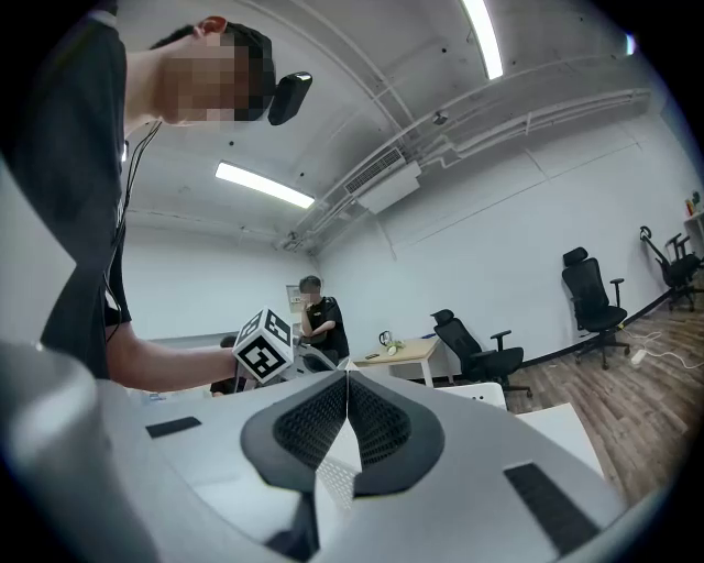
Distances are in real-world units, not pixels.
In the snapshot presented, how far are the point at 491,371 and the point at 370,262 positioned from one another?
7.784 ft

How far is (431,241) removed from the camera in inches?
89.40

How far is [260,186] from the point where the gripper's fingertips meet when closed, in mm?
2159

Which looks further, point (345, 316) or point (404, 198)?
point (345, 316)

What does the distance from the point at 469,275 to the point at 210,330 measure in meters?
3.65

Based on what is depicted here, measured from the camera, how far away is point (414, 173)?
1.90 m

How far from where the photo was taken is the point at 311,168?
2128mm

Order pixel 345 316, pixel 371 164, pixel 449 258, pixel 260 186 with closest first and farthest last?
pixel 260 186 → pixel 371 164 → pixel 449 258 → pixel 345 316

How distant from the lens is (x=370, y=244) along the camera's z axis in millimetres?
2956

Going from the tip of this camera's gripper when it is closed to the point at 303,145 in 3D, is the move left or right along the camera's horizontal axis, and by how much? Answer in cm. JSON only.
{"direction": "left", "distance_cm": 56.8}

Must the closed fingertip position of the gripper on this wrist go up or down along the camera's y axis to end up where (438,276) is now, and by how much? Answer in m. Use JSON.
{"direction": "up", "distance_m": 0.246}

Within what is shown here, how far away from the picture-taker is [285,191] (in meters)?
1.78

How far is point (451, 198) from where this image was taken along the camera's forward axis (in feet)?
6.68

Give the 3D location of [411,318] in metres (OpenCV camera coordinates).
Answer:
(1.004, 0.440, 2.468)

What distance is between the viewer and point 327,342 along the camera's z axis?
167.1cm

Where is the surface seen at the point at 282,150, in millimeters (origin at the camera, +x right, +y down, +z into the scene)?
(-841, -1817, 1711)

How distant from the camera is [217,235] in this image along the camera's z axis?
2388 millimetres

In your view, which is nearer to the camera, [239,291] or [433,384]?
[433,384]

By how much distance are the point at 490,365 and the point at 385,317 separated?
5.753 feet

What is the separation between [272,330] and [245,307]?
8.874 feet

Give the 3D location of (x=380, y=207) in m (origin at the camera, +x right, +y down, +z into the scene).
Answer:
(0.530, -1.332, 2.497)

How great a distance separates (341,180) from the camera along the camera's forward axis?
1.96m

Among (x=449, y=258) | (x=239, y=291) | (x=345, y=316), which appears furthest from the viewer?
(x=345, y=316)

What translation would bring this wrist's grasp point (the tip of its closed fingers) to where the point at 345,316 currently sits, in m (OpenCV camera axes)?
(-0.016, 0.471, 3.197)

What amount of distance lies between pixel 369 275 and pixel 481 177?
236.9cm

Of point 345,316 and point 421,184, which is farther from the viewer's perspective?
point 345,316

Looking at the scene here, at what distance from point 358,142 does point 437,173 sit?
4.301 feet
